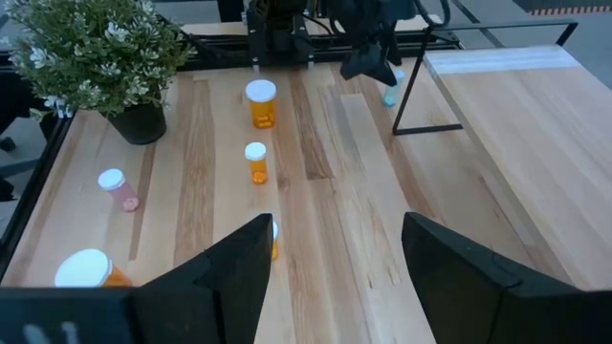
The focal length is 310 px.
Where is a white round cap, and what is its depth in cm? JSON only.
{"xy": [260, 91], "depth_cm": 46.7}
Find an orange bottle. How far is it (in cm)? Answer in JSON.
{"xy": [255, 147], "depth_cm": 40.1}
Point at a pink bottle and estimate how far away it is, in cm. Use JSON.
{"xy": [111, 180], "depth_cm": 36.2}
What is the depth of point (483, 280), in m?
0.063
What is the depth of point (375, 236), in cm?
39.9
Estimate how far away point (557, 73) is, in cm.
38.0
